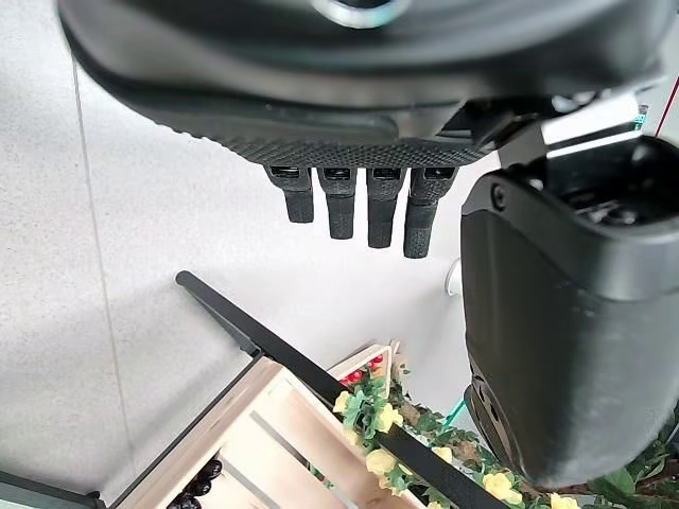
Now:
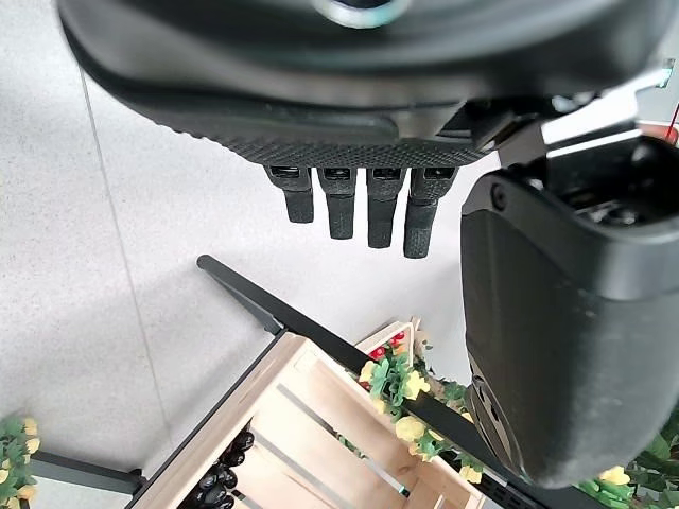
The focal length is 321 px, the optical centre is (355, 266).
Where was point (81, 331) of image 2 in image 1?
[48, 344]
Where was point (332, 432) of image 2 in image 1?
[304, 462]
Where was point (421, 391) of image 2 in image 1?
[394, 424]
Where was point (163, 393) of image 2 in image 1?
[129, 412]
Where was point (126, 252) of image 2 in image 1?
[104, 266]
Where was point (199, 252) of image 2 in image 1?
[179, 268]
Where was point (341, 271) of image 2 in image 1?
[322, 293]
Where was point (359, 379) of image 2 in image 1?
[333, 409]
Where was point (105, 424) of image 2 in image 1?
[65, 443]
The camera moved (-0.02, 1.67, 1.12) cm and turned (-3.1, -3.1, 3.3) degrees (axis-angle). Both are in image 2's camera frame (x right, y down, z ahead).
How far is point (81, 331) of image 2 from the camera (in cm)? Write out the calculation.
Same point in image 1: (48, 344)
Lens distortion: small
With the camera's turn undone = (48, 344) rotated by (3.1, 3.1, -3.3) degrees = (87, 339)
Shift in y = 339 - 331 = 8 px, too small to triangulate
Depth by eye ≈ 55.0 cm
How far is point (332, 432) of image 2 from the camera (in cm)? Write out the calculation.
Same point in image 1: (304, 462)
Lens distortion: small
With the camera's turn undone = (304, 462) rotated by (3.1, 3.1, -3.3) degrees = (333, 440)
Shift in y = 440 - 432 = 8 px, too small to triangulate
Depth by eye ≈ 48.4 cm
